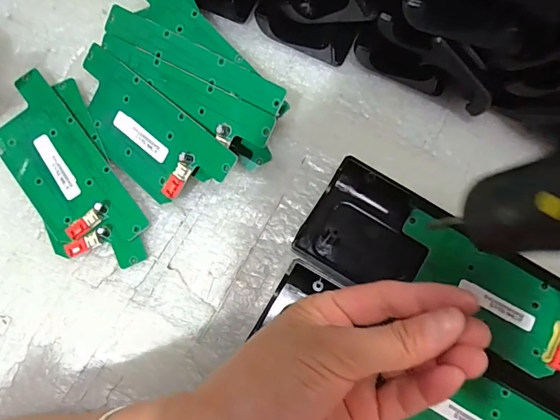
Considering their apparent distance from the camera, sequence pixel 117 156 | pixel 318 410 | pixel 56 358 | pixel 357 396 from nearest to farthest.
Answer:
pixel 318 410 < pixel 357 396 < pixel 56 358 < pixel 117 156

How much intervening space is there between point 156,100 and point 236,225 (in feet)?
0.307

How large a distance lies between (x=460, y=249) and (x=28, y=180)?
283 millimetres

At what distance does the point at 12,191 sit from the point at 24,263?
4.9 centimetres

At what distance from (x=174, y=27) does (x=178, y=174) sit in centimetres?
10.7

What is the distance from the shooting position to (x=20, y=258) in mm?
264

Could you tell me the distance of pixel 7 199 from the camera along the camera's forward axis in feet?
0.890

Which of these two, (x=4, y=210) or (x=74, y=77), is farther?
(x=74, y=77)

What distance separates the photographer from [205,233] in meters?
0.274

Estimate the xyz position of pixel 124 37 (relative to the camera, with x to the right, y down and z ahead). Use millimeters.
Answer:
(-105, -114, 288)

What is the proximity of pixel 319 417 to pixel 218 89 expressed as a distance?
0.192m

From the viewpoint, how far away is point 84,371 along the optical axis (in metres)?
0.247

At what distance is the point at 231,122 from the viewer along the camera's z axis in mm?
257

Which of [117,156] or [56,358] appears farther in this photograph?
[117,156]

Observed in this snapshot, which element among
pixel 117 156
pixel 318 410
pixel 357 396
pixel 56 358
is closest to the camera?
pixel 318 410

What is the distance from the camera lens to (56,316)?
0.253 metres

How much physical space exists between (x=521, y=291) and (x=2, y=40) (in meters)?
0.391

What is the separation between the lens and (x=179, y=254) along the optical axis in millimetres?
270

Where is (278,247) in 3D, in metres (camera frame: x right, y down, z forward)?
(-0.001, 0.025, 0.277)

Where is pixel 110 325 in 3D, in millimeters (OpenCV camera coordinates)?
(-107, 73, 254)

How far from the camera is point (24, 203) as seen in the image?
0.888 feet

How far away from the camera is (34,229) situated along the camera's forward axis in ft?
0.882

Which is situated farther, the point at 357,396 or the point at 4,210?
the point at 4,210
